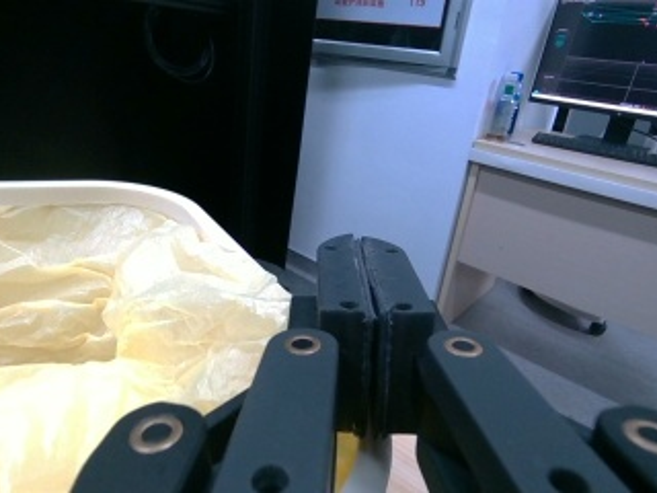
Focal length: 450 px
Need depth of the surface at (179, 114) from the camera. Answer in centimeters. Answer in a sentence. The surface at (179, 114) is at a depth of 150 centimeters.
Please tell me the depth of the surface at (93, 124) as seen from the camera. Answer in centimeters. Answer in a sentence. The camera's distance to the surface at (93, 124) comes out to 131 centimeters.
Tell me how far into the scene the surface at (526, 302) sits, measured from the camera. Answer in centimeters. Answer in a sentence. The surface at (526, 302) has a depth from the camera of 195 centimeters.
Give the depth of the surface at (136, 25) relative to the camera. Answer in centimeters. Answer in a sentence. Along the camera's viewing axis, the surface at (136, 25) is 128 centimeters out.
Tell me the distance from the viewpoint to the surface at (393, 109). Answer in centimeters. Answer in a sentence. The scene depth at the surface at (393, 109) is 152 centimeters.
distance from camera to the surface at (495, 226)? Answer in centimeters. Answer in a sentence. The distance between the lens and the surface at (495, 226) is 144 centimeters.
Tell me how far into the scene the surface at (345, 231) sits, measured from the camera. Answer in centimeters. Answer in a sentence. Along the camera's viewing axis, the surface at (345, 231) is 181 centimeters out.
